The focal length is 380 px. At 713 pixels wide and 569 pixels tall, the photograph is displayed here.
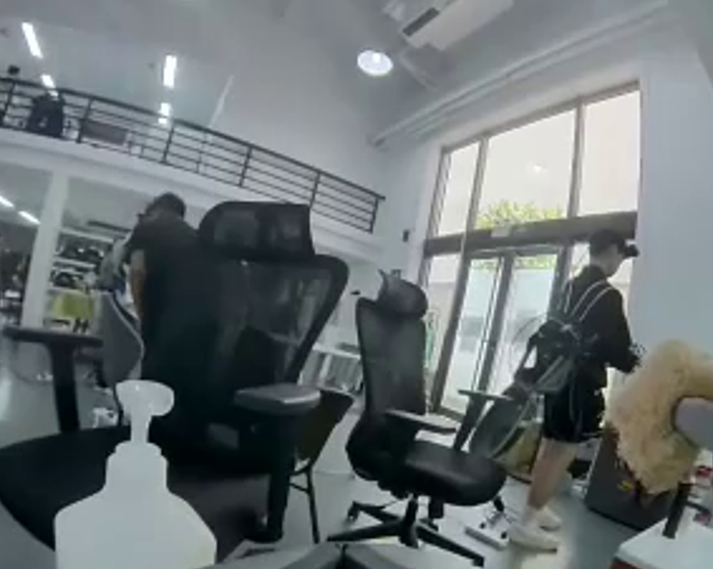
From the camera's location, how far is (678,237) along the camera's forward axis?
2965 mm

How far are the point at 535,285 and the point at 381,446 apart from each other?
3.896 m

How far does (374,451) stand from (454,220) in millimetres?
5336

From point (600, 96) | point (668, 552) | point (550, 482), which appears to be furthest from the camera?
point (600, 96)

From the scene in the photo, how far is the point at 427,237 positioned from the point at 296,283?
18.771ft

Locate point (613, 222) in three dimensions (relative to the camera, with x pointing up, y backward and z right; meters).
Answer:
(0.745, -3.750, 2.735)

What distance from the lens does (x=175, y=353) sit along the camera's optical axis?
3.060ft

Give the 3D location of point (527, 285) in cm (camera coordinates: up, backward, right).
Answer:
(3.0, -463.2, 214.6)

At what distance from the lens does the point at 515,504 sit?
2.121 metres

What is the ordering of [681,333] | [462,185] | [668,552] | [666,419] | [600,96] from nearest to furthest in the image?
1. [666,419]
2. [668,552]
3. [681,333]
4. [600,96]
5. [462,185]

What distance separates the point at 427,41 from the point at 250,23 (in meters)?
2.810

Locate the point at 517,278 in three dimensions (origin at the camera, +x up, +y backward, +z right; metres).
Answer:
(0.122, -4.798, 2.077)

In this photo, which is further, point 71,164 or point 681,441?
point 71,164

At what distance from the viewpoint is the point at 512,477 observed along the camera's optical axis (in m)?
2.854

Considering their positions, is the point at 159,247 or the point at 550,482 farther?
the point at 550,482

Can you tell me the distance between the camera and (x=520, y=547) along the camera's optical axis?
5.092 feet

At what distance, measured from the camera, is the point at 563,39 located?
3.880 m

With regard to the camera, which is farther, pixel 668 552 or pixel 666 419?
pixel 668 552

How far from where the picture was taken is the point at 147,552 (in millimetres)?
168

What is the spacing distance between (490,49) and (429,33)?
36.46 inches

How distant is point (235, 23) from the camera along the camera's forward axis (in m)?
5.610

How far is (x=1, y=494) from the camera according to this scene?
0.438 metres

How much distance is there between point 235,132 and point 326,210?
2017 millimetres
